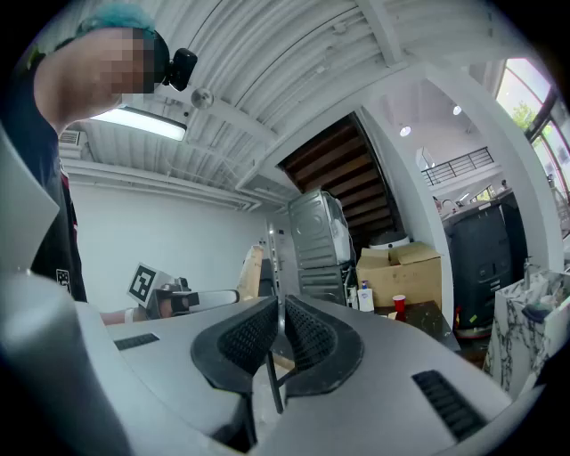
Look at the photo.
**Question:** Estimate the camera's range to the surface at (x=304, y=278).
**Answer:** 1423 mm

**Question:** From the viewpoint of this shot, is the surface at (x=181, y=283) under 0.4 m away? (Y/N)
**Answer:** Y

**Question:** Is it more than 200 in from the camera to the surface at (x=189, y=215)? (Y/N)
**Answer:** N

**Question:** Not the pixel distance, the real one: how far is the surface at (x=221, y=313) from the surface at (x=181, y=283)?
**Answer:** 208 mm

